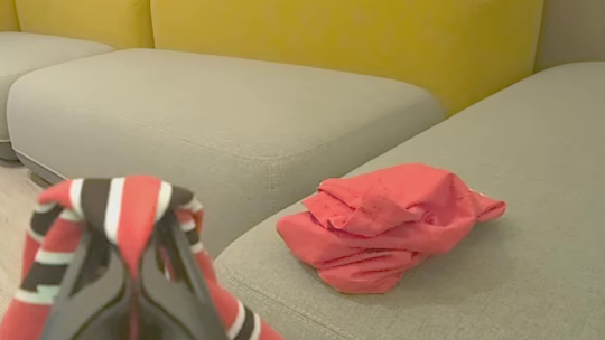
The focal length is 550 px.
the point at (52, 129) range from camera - 140 centimeters
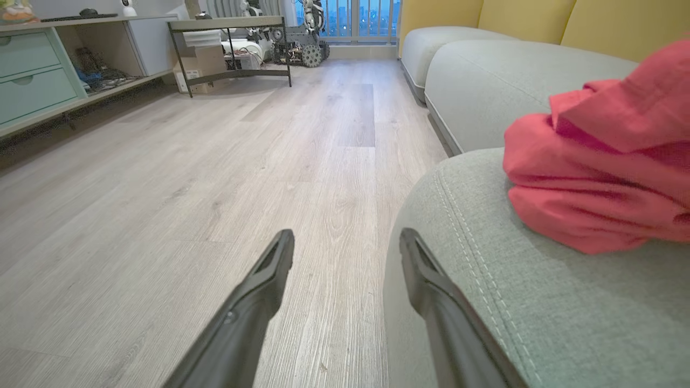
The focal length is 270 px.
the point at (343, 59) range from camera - 322 centimeters
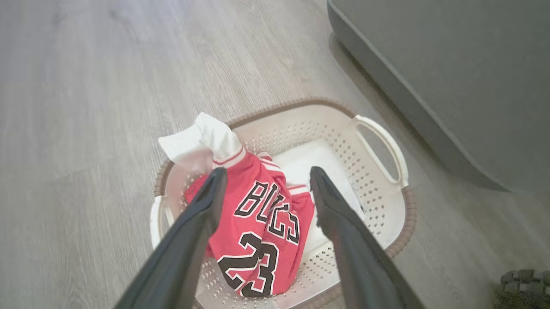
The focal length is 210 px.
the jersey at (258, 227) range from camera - 28 centimeters
